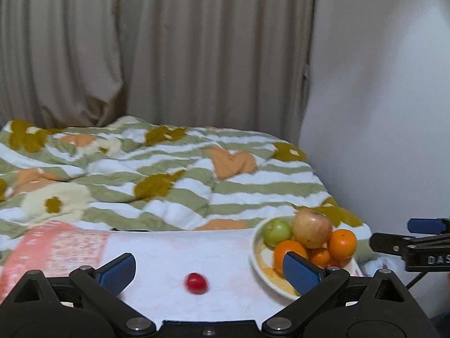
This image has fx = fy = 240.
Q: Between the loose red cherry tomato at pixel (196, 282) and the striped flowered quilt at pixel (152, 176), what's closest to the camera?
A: It's the loose red cherry tomato.
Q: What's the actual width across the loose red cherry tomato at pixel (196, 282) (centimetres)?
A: Looks like 3.6 cm.
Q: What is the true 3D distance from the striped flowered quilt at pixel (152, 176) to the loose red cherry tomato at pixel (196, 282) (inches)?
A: The distance is about 24.6 in.
